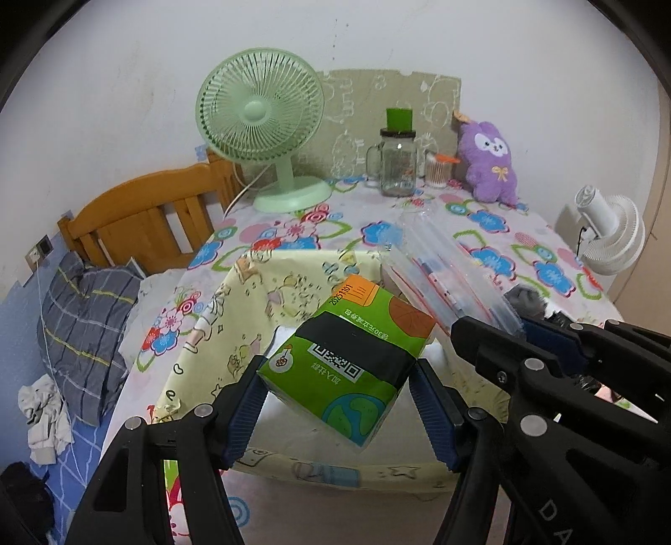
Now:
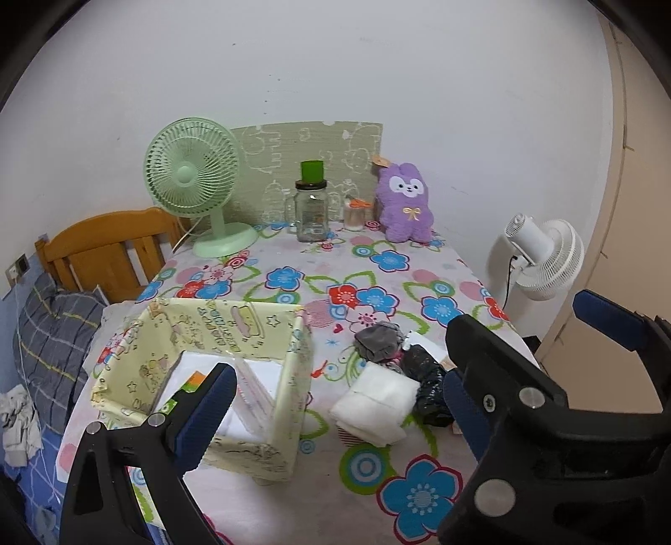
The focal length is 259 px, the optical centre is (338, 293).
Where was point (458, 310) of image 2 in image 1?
[566, 277]
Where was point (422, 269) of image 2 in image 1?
[520, 232]
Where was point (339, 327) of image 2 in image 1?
hidden
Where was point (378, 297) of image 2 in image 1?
[494, 259]
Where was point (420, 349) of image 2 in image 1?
[563, 317]
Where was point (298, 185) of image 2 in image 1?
[384, 133]
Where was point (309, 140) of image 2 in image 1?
[385, 89]
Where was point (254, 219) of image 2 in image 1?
[322, 172]
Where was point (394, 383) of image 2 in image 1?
hidden
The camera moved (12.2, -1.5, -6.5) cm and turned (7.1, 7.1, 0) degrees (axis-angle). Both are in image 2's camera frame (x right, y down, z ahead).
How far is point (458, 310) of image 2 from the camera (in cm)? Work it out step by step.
Match in image 1: (566, 277)
Lens distortion: too large to triangulate
Depth by eye ~ 40.2 cm
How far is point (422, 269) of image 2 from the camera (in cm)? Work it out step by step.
Match in image 1: (520, 232)
Lens distortion: too large to triangulate
Depth by eye ~ 50.4 cm
